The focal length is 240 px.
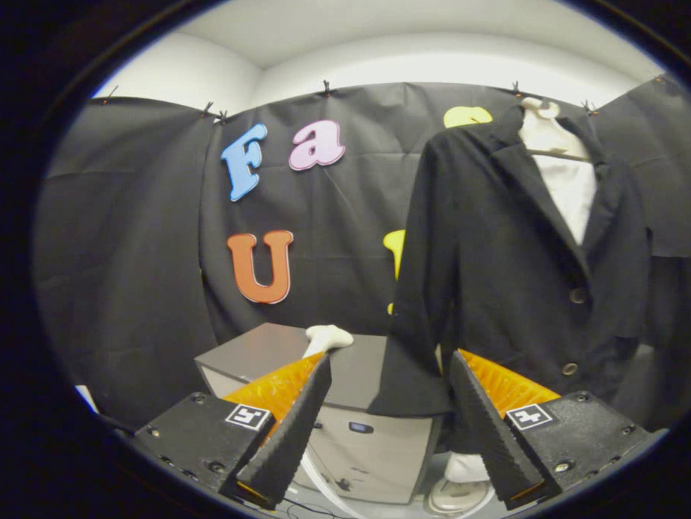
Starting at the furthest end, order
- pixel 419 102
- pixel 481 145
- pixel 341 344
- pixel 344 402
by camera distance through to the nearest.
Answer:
pixel 419 102 → pixel 341 344 → pixel 344 402 → pixel 481 145

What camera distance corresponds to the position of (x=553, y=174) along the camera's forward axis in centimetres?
22.8

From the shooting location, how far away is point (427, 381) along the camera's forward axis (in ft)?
1.03

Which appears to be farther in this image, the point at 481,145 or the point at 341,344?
the point at 341,344

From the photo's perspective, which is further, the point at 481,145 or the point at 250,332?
the point at 250,332

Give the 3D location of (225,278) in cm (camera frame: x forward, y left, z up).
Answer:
(91.3, 50.3, -8.6)

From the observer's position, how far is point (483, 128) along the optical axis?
0.27m

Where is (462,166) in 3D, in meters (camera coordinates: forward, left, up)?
(0.274, -0.150, 0.144)

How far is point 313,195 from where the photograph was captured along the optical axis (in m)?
0.80

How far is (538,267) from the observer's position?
0.775 ft

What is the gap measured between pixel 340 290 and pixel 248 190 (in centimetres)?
56.2

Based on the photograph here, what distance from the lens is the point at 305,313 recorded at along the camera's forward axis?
0.84m

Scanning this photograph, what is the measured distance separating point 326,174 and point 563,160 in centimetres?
70.1

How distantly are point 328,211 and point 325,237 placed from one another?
0.10m

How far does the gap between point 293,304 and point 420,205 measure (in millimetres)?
648

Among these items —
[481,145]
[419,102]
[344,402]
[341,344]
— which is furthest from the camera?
[419,102]

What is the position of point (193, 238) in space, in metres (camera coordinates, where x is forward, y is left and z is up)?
(0.899, 0.673, 0.101)

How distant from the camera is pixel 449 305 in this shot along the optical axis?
1.074ft

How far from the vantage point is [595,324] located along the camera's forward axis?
0.616ft

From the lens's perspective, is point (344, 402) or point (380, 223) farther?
point (380, 223)

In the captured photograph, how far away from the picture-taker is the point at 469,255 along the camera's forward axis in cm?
28.6

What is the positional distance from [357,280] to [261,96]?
1136 mm

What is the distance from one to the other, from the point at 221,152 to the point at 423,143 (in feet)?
2.88
